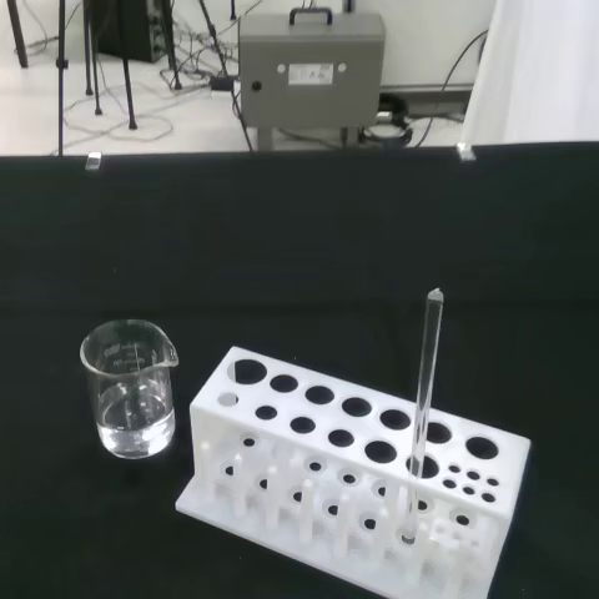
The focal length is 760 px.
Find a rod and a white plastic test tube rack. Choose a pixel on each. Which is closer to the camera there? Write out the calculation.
Rod: at (434, 300), depth ≈ 39.0 cm
White plastic test tube rack: at (302, 449), depth ≈ 52.5 cm
Comparison: 39.0 < 52.5
Closer: rod
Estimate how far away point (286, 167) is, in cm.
100.1
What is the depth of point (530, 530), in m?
0.567
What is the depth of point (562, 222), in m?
0.889
